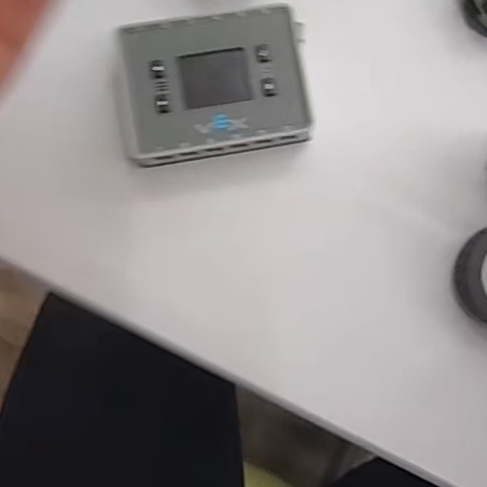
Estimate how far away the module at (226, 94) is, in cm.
29.8
